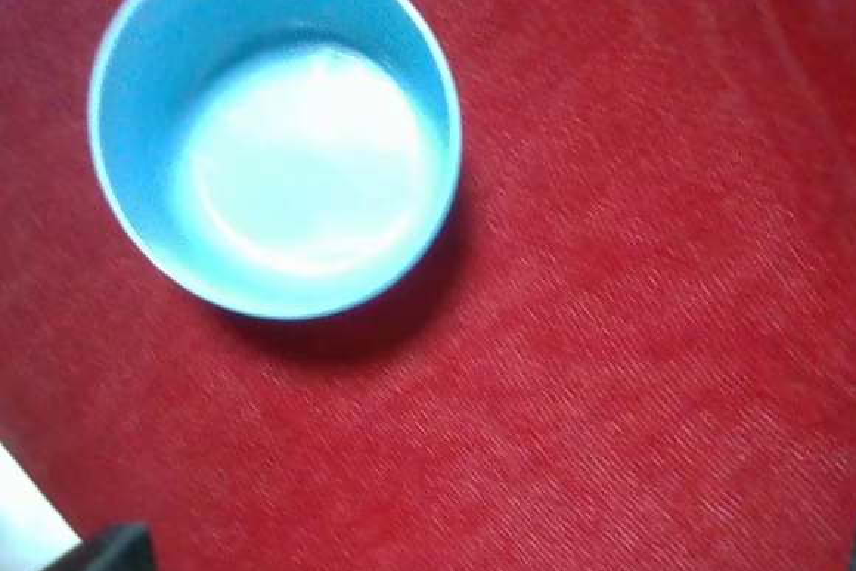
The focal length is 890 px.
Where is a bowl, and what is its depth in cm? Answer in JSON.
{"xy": [276, 136], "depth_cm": 32.6}
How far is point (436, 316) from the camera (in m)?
0.339
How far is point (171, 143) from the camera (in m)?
0.317
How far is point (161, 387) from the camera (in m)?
0.341
